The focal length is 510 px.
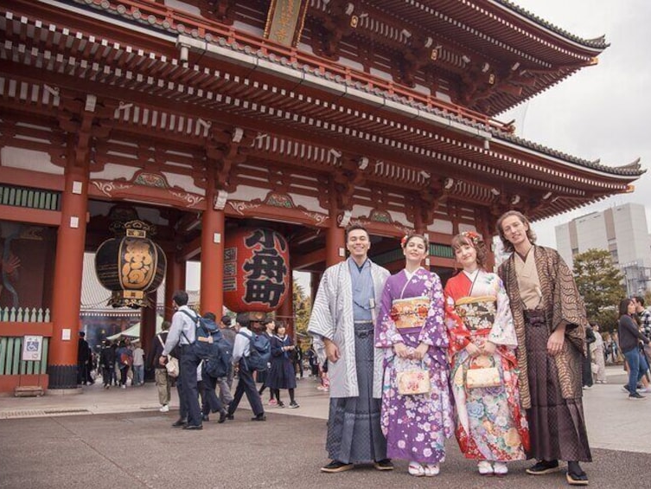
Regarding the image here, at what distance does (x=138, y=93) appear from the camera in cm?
944

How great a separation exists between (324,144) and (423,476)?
29.3 feet

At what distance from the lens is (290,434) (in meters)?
5.70

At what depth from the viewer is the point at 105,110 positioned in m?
9.40

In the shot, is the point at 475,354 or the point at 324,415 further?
the point at 324,415

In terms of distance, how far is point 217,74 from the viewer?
8.86 meters

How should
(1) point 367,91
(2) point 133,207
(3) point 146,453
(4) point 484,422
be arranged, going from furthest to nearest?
(2) point 133,207 > (1) point 367,91 > (3) point 146,453 > (4) point 484,422

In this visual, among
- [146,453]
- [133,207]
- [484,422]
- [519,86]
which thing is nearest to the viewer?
[484,422]

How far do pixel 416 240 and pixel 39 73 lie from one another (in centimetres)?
769

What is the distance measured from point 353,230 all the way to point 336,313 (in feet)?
2.36

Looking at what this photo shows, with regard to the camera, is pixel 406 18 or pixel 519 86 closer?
pixel 406 18

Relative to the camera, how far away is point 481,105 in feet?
55.1

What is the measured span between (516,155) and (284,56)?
6.29 metres

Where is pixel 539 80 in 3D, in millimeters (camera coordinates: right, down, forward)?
(7037, -5359, 16453)

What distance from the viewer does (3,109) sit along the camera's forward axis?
9288mm

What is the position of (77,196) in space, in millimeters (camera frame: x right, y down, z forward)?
(-4714, -920, 9697)

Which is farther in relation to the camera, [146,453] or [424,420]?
[146,453]

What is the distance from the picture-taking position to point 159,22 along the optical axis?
8.29 metres

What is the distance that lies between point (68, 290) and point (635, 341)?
9.82m

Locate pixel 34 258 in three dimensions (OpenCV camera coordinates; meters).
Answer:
(-6.66, 0.32, 11.68)

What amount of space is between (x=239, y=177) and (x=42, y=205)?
13.3ft

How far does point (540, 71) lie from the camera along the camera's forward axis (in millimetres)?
15840

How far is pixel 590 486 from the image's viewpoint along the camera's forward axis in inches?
122
